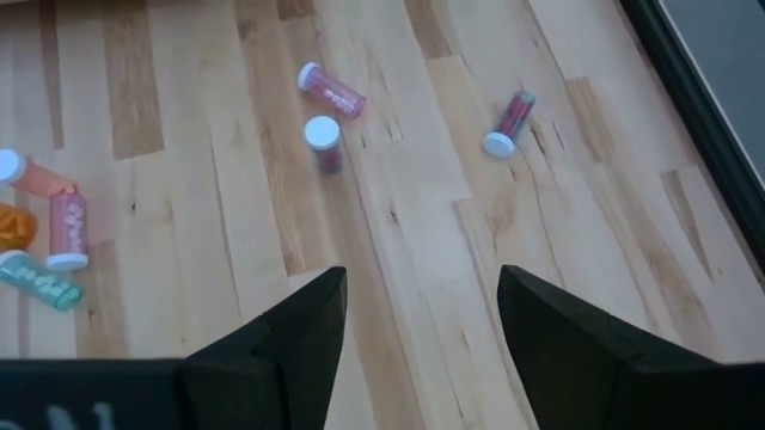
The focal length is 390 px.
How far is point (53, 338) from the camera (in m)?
0.31
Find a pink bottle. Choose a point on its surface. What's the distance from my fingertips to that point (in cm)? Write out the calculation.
Where the fingertips would meet: at (425, 282), depth ≈ 10.9 cm
Pink bottle: at (317, 83), depth ≈ 36.2 cm
Forward = object depth - fingertip depth = 36.2 - 10.9 = 25.3 cm
Right of the fingertips ≈ -7.7 cm
Down from the fingertips ≈ -14.5 cm
Straight-line distance = sqrt(forward^2 + right^2 + down^2) = sqrt(25.3^2 + (-7.7)^2 + (-14.5)^2) = 30.2 cm
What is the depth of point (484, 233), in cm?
34.2
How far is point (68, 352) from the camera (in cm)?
30.8
